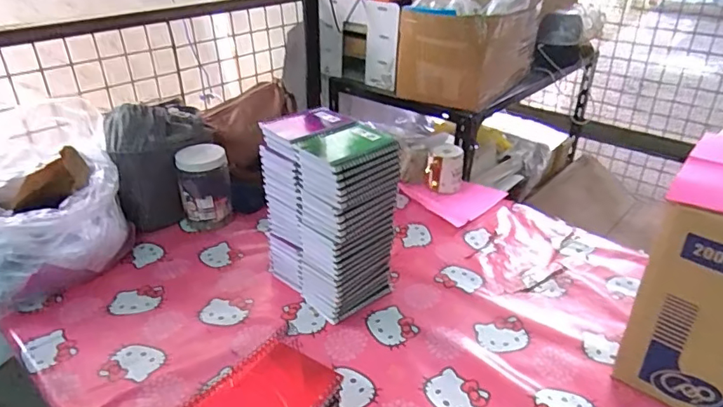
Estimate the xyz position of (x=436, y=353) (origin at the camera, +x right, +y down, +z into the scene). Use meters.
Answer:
(0.111, 0.223, 0.751)

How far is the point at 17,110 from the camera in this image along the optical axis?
3.023 feet

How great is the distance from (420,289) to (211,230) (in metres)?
0.463

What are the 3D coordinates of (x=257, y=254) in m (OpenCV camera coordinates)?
(-0.198, 0.096, 0.964)

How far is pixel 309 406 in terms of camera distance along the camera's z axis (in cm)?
45.9

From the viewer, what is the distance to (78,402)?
687 mm

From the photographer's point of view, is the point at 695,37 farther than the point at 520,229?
Yes

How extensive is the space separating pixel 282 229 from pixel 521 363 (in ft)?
1.401

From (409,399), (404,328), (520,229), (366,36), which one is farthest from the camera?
(366,36)

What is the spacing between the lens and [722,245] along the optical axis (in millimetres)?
544

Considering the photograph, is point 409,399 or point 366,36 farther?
point 366,36

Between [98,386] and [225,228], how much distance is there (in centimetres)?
41.5

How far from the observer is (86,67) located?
1.007 meters

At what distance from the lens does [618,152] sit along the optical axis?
1.804 metres

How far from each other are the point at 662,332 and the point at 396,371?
1.139ft

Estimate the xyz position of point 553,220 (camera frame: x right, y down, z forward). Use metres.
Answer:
(0.402, 0.035, 1.060)

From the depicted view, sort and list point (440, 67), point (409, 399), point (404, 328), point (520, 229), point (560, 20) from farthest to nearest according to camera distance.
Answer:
point (560, 20) → point (440, 67) → point (520, 229) → point (404, 328) → point (409, 399)

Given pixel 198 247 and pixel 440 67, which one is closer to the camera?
pixel 198 247

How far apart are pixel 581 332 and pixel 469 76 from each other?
2.060 feet

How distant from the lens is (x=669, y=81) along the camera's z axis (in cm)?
163.7

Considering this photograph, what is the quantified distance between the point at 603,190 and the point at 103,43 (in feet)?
5.694

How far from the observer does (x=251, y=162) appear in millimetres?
1168

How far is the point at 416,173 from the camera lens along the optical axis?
3.958ft
